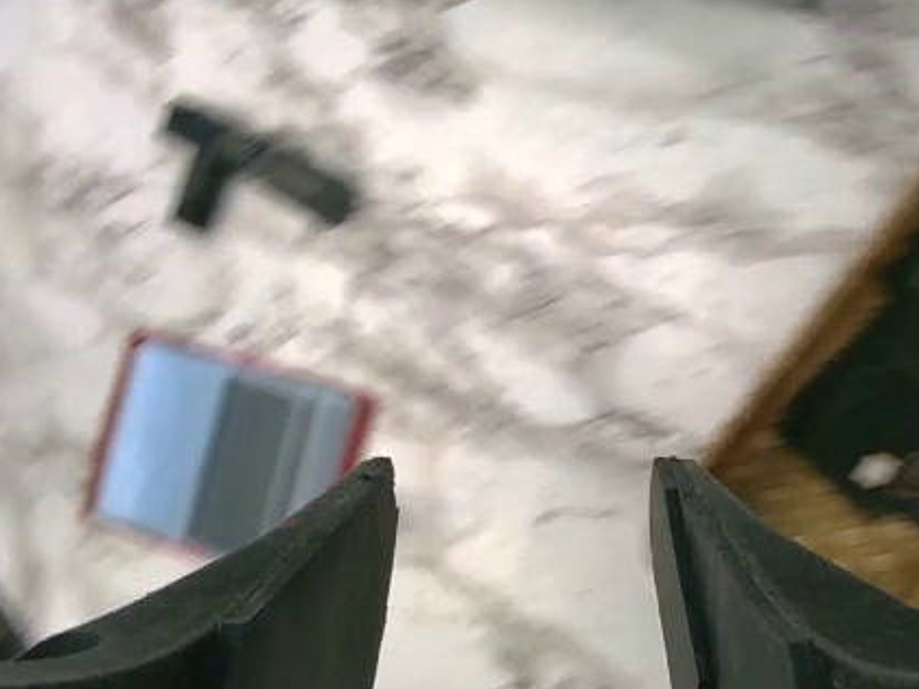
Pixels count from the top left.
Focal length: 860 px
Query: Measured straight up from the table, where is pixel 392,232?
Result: 0.0cm
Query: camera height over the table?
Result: 35.8cm
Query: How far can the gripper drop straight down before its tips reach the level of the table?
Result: 21.8cm
